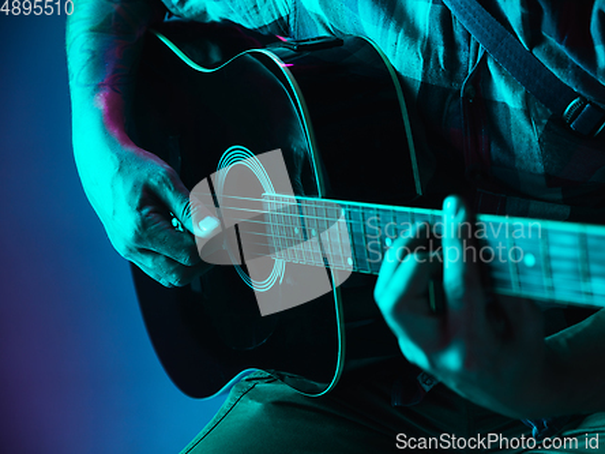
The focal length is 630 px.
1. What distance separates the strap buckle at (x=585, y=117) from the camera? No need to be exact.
Approximately 53 centimeters.
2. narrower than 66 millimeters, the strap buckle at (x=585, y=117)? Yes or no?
Yes.
